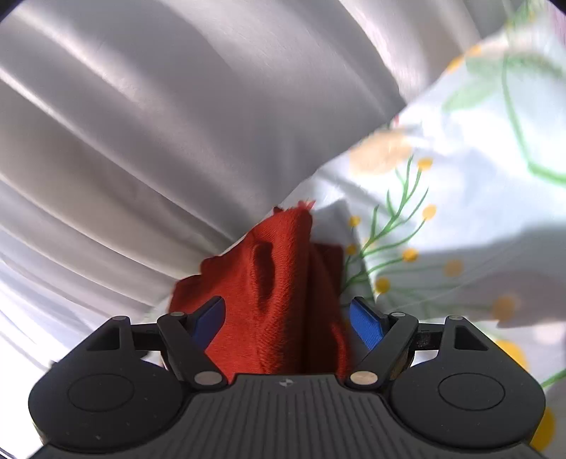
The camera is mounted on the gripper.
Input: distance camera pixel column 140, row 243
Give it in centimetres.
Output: It's roughly 38.6 cm from the lens.
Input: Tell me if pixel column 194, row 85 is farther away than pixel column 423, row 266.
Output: yes
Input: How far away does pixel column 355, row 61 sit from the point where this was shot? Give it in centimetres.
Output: I'd say 22.7 cm.
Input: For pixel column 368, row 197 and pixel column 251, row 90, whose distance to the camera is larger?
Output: Probably pixel column 251, row 90.
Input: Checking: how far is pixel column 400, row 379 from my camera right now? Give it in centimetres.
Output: About 5.3 cm.
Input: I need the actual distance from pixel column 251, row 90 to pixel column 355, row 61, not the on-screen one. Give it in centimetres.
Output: Roughly 11.9 cm.
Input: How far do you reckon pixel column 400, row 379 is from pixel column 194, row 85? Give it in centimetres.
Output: Roughly 30.3 cm in a straight line.
